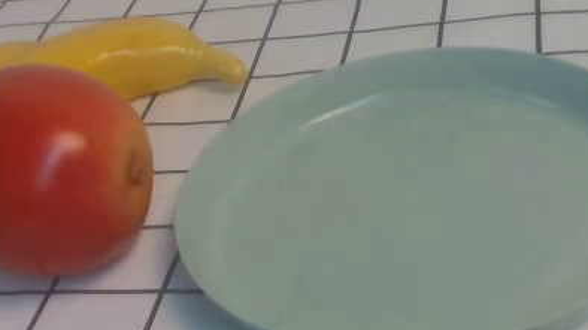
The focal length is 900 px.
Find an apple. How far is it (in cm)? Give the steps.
Location: (42, 159)
Endpoints: (43, 66), (43, 274)
Size in pixels = 274 - 66 = 208 px
Physical size ~ 7.8 cm
Depth = focal length * physical size / size in pixels = 900 * 7.8 / 208 = 33.8 cm
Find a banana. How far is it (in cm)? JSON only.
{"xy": [145, 57], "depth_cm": 44.9}
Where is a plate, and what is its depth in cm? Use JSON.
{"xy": [430, 209], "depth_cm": 36.4}
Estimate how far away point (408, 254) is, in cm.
34.6
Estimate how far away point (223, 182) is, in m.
0.387
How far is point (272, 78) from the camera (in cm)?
48.0
